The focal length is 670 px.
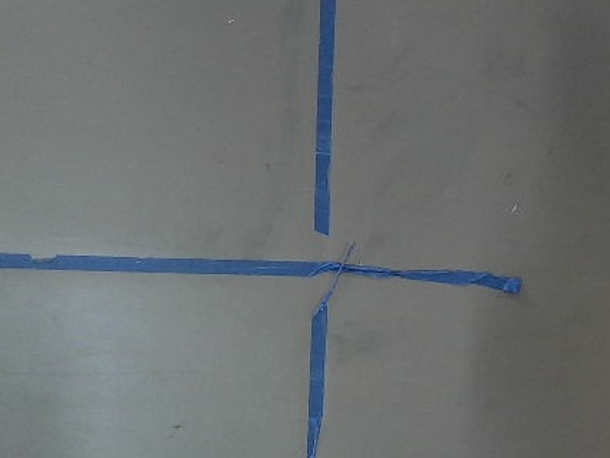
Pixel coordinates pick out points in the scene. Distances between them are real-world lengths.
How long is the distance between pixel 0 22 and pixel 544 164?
363mm

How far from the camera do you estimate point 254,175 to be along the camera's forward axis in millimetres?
440

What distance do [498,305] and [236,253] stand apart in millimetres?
179

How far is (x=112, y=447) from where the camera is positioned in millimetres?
449

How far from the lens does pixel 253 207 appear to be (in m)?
0.44

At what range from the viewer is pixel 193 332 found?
445 mm

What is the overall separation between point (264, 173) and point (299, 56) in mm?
78

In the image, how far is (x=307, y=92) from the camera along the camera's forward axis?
438 mm

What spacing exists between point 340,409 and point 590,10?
0.31 metres

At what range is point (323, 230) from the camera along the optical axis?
17.37 inches

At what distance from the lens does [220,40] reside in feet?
1.43

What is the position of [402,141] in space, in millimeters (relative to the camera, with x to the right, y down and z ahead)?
(64, -58, 438)

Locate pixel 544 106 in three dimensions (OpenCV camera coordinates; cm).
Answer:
(15.8, -8.1, 43.6)

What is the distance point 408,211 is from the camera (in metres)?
0.44

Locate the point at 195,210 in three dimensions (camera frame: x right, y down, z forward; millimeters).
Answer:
(-71, -12, 442)

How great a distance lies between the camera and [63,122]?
441 millimetres

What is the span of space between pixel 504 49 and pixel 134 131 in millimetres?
247

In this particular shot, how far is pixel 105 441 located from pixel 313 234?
19.6cm
